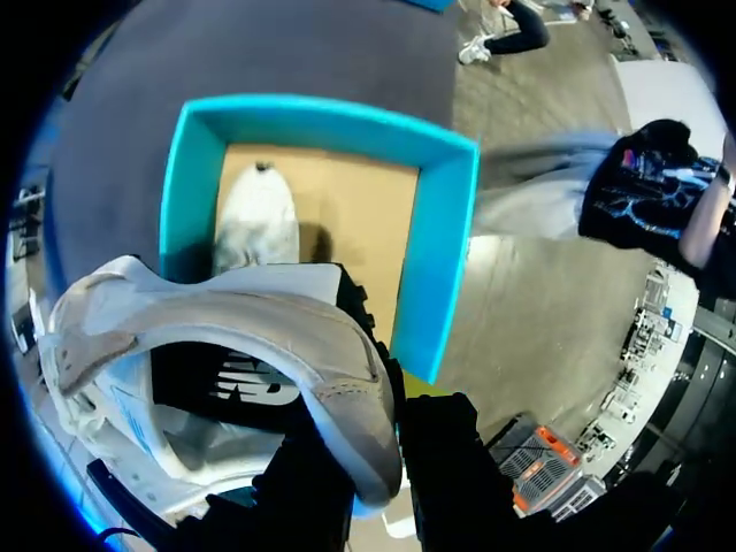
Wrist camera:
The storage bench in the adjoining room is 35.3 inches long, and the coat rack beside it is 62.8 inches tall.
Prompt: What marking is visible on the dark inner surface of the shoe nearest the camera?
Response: A white logo with striped lettering resembling "NB" is visible on the dark inner surface.

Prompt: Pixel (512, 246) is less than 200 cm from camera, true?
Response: Yes

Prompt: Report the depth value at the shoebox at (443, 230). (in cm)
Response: 27

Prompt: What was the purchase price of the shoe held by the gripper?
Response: The purchase price of the shoe cannot be determined from the photo.

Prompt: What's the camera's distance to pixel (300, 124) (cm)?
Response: 20

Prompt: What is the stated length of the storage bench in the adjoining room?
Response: The storage bench is stated to be 35.3 inches long.

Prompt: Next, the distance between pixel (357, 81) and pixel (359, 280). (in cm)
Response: 31

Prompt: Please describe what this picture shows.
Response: A dark gripper holds a pale shoe near an open teal box containing another light-coloured shoe, while people and cluttered tables are visible in the surrounding room.

